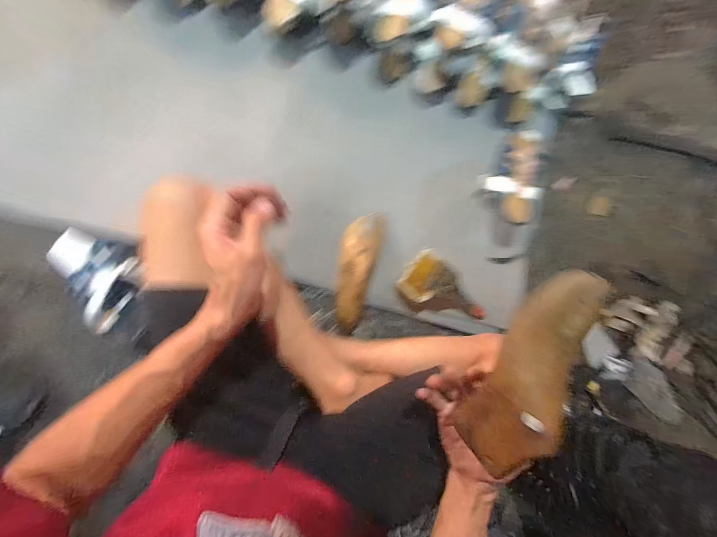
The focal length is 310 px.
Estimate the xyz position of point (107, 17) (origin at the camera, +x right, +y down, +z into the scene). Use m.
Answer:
(-0.512, -0.513, 0.640)

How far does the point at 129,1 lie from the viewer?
62.3 centimetres

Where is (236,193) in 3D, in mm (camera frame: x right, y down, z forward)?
(-124, -76, 320)

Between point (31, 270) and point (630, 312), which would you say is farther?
point (630, 312)

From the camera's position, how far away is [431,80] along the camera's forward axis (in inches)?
26.97

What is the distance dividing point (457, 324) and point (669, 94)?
0.864m

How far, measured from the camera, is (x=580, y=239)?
82.3 cm

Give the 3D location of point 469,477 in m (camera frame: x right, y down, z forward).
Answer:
(0.142, 0.270, 0.404)

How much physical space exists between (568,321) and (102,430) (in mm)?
429

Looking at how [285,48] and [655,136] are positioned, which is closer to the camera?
[285,48]

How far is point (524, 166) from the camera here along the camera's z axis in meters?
0.673

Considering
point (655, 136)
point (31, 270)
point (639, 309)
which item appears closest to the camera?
point (31, 270)

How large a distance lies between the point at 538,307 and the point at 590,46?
2.275 feet

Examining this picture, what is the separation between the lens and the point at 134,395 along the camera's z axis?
1.000 ft

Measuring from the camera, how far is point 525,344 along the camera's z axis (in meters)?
0.270

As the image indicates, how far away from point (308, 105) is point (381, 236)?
0.336 m

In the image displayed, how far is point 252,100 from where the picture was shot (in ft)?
2.173

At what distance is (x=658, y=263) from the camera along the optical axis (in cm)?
86.1

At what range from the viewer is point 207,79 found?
660mm

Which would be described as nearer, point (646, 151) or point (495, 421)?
point (495, 421)

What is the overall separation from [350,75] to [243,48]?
0.715ft

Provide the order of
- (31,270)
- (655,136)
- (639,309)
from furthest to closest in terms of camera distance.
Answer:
(655,136), (639,309), (31,270)

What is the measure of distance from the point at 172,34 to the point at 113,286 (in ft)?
1.718
